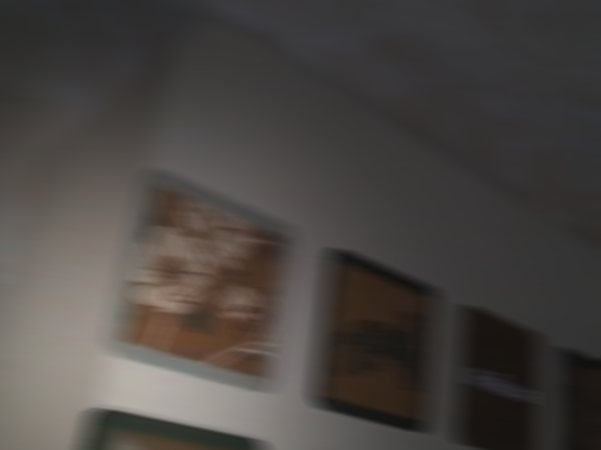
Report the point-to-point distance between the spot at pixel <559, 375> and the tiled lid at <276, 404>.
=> Around 12 cm
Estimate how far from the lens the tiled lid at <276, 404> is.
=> Around 14 cm
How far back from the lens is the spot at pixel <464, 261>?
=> Around 19 cm
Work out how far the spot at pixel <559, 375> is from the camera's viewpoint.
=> Around 21 cm
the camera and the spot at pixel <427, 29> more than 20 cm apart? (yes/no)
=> Yes
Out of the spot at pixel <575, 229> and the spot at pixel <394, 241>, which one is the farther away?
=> The spot at pixel <575, 229>
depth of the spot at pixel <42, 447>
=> Around 12 cm
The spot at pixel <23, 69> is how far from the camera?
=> Around 21 cm
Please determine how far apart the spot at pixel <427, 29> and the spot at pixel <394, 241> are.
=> Around 22 cm
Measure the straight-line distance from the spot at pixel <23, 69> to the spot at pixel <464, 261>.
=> Around 15 cm
